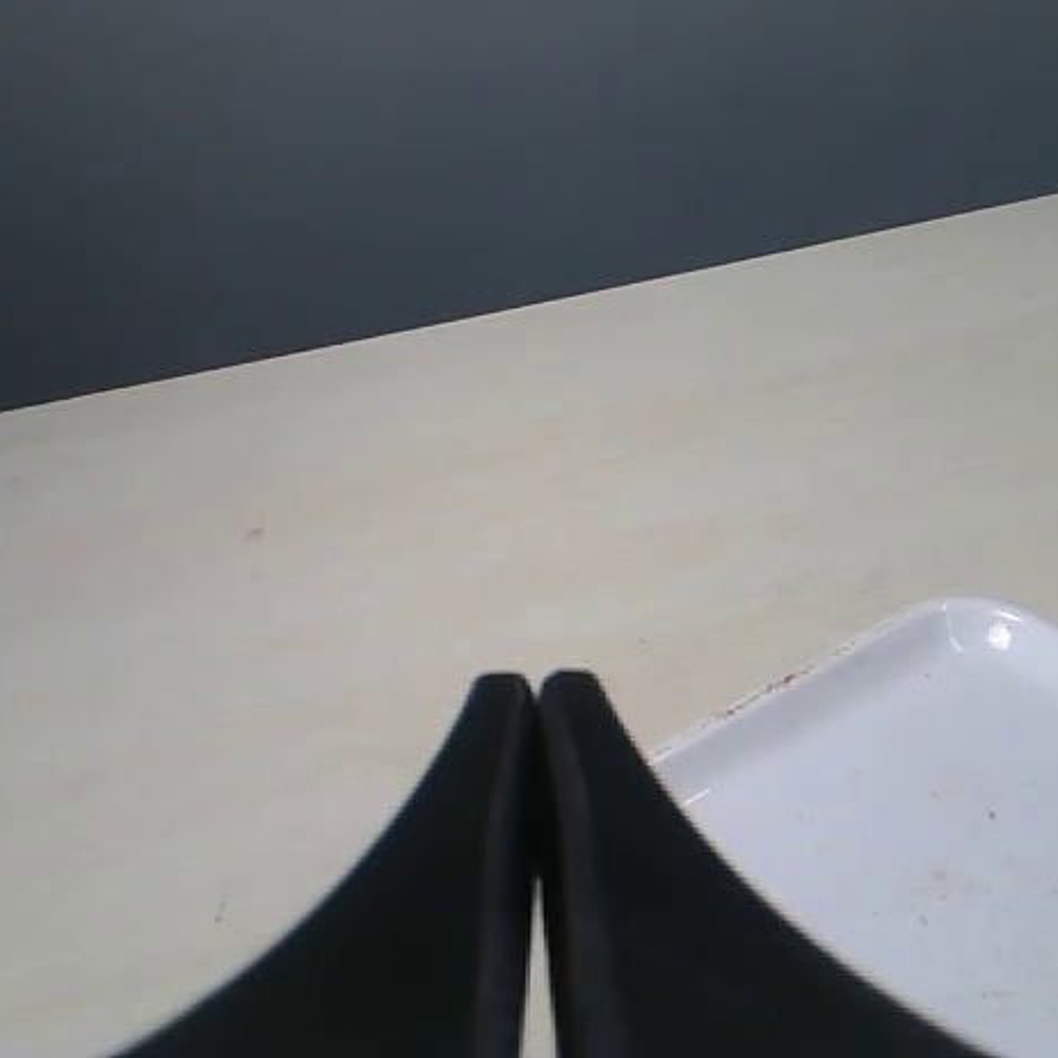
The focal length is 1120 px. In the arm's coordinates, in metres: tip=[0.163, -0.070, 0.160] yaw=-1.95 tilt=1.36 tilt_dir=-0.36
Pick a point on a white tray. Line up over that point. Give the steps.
White tray: at (981, 830)
Going straight down, the gripper lands: below the picture
Offset right in the picture ≈ 0.116 m
Offset up in the picture ≈ 0.137 m
Picture right, in the arm's axes = (cos(yaw), sin(yaw)) = (cos(-1.95), sin(-1.95)) = (-0.370, -0.929)
Picture up, in the arm's axes = (-sin(yaw), cos(yaw)) = (0.929, -0.370)
Move = offset right × picture right + offset up × picture up = 0.116 × (-0.370, -0.929) + 0.137 × (0.929, -0.370) = (0.084, -0.158) m
Target = tip + move = (0.163, -0.070) + (0.084, -0.158) = (0.247, -0.228) m
Length of the move = √(0.084² + (-0.158)²) = 0.179 m
Already lined up (within 0.02 m)? 0.179 ≥ 0.02, so no
